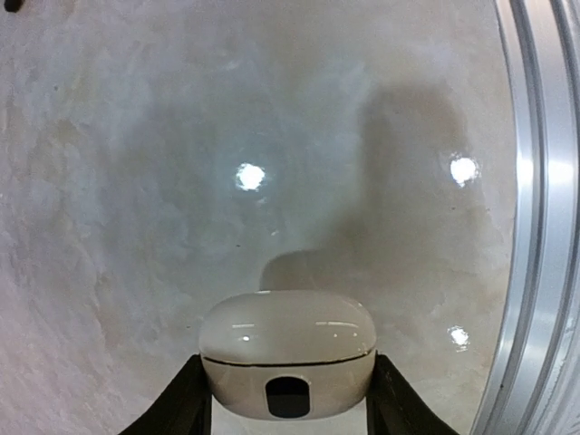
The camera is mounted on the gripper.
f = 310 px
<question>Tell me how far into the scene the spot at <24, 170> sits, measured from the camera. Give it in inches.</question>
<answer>5.4 inches</answer>
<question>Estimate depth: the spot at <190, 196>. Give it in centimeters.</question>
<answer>12.7 centimeters</answer>
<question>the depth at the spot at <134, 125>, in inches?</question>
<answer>4.9 inches</answer>
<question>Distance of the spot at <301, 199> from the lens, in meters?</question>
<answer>0.122 meters</answer>
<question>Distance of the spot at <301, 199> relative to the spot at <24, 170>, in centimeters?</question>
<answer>16.5 centimeters</answer>
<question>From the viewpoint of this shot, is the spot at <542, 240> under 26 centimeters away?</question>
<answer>yep</answer>
